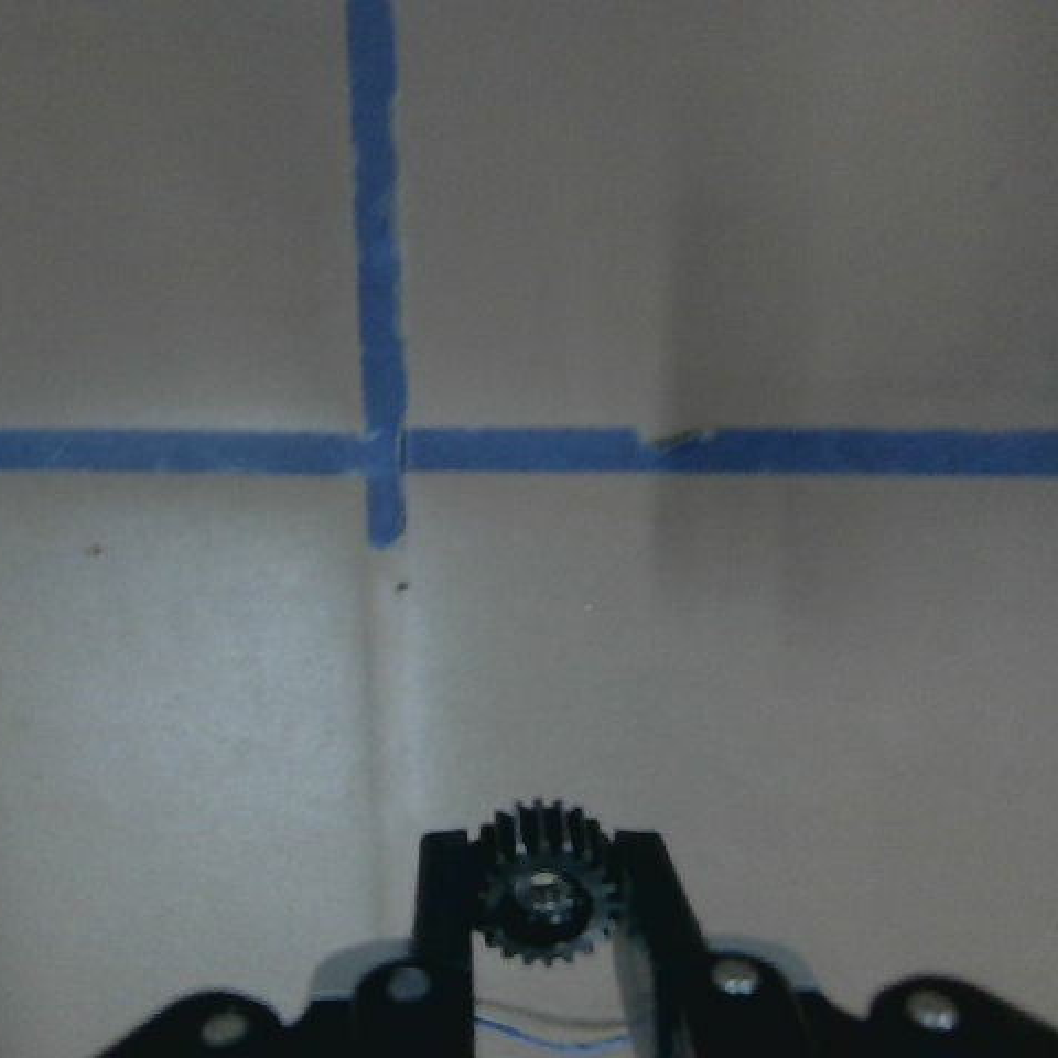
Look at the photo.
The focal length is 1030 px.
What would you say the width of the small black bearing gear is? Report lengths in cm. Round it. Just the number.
2

